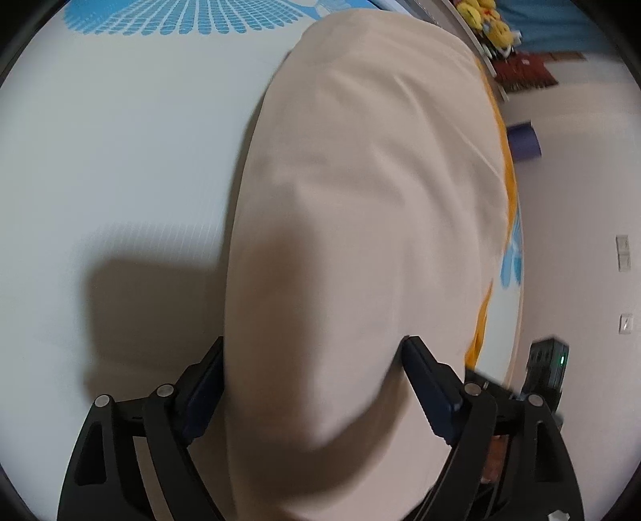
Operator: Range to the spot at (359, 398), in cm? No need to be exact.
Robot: 10 centimetres.
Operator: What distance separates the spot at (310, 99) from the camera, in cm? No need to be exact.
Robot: 11 centimetres.
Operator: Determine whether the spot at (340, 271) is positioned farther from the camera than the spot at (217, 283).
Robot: No.
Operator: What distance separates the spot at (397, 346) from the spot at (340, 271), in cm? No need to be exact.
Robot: 5 centimetres.
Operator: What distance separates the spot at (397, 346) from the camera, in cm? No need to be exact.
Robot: 11 centimetres.
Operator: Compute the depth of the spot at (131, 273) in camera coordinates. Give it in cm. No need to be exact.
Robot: 10 centimetres.
